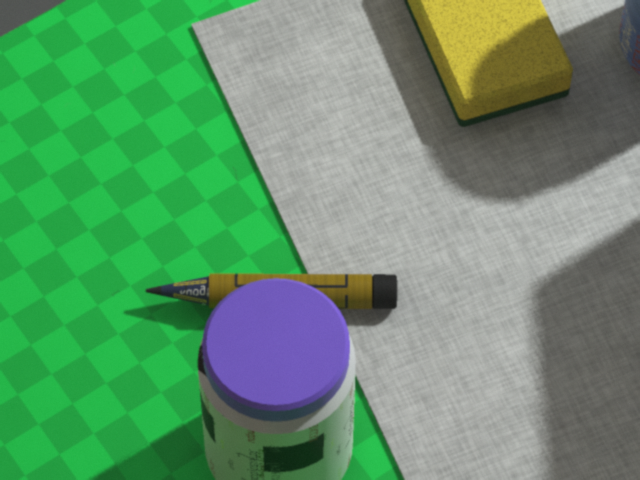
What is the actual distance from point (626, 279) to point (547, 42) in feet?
0.431

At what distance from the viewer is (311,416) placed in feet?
3.549

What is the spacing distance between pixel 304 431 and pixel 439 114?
9.70 inches

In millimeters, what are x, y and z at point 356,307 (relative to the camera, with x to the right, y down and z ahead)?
(18, 33, 1205)

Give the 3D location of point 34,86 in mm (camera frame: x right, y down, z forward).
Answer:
(-148, -80, 1278)

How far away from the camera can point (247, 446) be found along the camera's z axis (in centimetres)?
109.9

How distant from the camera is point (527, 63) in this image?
4.112 ft

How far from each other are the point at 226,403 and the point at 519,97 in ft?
0.883

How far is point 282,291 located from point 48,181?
20.6 cm

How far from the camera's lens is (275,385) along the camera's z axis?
1.070 m

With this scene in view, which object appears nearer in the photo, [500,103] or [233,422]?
[233,422]

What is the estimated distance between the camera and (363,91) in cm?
127.5

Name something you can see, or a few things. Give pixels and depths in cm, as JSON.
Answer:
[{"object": "jar", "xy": [277, 384], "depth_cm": 107.0}]

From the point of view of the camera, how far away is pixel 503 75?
1.250 meters

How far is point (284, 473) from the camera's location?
1119 millimetres

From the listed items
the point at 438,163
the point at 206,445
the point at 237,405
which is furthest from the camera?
the point at 438,163

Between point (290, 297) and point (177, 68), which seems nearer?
point (290, 297)

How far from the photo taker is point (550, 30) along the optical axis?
1263mm
